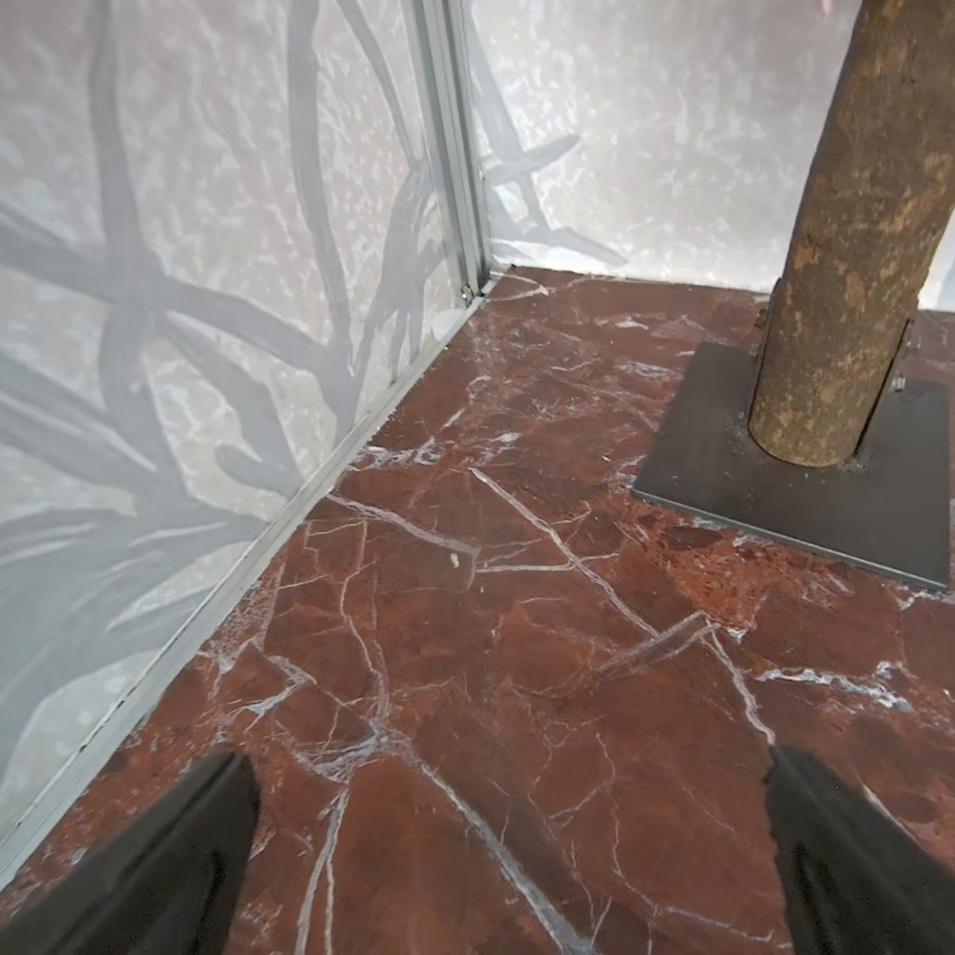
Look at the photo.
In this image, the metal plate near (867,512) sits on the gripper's right.
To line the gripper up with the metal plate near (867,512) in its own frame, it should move 7.1 in right and 1.8 in down.
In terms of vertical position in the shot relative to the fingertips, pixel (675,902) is further down.
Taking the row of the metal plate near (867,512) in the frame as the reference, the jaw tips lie below it.
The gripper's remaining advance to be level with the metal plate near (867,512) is 6.5 in.
